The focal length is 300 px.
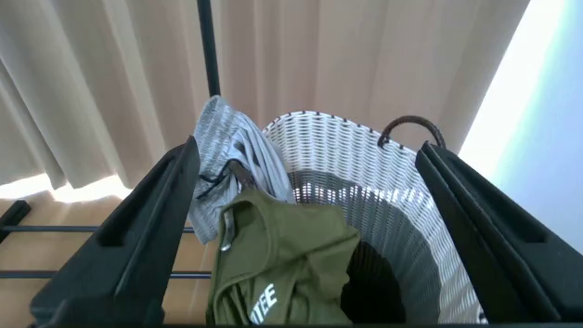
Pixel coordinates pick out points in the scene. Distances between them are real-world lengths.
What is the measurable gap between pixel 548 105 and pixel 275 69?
671mm

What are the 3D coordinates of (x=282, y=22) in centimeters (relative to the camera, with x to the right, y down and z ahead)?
(-2.3, -37.3, 79.2)

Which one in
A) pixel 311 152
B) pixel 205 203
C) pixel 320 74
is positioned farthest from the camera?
pixel 320 74

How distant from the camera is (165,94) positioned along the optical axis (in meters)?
0.864

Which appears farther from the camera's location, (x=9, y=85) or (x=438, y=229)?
(x=9, y=85)

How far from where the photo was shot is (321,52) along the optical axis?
2.820 ft

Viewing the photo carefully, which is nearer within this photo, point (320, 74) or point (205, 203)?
point (205, 203)

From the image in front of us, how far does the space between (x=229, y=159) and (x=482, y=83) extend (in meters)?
0.763

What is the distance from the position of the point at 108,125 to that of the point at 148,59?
25.5 centimetres

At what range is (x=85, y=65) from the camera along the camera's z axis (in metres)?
0.769

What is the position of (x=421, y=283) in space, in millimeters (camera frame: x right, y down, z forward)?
(237, 219, 547)

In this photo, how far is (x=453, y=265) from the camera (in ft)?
1.453

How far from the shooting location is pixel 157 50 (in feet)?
2.560

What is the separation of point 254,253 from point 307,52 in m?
0.671

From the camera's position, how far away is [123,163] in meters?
0.978

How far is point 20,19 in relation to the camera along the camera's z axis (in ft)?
2.266

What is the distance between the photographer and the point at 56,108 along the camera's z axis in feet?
2.735

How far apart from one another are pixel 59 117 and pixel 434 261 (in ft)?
3.352

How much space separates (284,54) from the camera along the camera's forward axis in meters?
0.850

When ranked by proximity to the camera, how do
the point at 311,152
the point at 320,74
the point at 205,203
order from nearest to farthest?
the point at 205,203 < the point at 311,152 < the point at 320,74

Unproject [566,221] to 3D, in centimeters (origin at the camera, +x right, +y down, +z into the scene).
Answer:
(57.6, 12.0, 62.6)

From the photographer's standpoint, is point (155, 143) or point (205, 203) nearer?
point (205, 203)

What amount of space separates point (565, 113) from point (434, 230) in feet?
1.423
